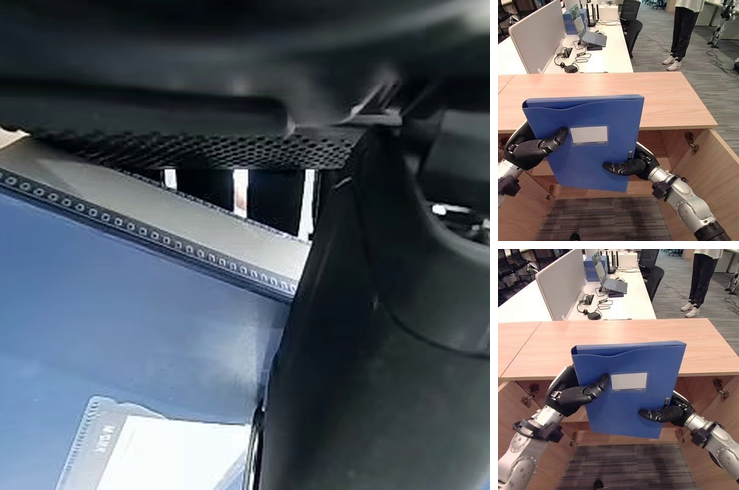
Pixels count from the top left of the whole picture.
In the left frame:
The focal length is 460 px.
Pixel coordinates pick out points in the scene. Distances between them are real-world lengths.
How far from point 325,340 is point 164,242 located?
0.041m

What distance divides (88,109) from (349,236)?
0.039m

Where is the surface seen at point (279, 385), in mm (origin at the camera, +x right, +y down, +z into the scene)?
(6, 26, 86)

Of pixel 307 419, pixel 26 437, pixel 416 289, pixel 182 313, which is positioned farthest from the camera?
pixel 26 437

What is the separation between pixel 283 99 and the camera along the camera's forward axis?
60 mm

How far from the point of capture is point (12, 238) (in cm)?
9.0

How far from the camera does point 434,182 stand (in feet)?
0.196

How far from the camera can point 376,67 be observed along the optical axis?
0.055m

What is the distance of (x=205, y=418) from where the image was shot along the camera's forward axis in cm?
11.9

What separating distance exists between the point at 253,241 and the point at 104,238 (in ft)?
0.111

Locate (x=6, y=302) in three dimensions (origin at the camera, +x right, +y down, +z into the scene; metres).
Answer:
(-0.051, 0.012, 0.100)

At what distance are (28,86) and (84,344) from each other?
6.2cm

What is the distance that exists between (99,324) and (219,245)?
3.2 cm

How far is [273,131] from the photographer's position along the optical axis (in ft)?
0.210

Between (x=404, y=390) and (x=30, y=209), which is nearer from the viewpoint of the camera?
(x=404, y=390)

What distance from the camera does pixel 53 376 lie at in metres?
0.112

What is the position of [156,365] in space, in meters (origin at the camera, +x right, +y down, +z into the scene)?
(-0.021, 0.028, 0.109)

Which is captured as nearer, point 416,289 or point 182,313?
point 416,289

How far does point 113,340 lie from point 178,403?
2.5cm

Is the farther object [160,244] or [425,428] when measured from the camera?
[160,244]

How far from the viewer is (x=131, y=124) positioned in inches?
2.53

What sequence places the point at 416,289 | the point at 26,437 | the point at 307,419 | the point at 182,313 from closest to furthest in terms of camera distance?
the point at 416,289 → the point at 307,419 → the point at 182,313 → the point at 26,437

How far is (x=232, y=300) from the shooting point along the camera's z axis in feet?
0.317
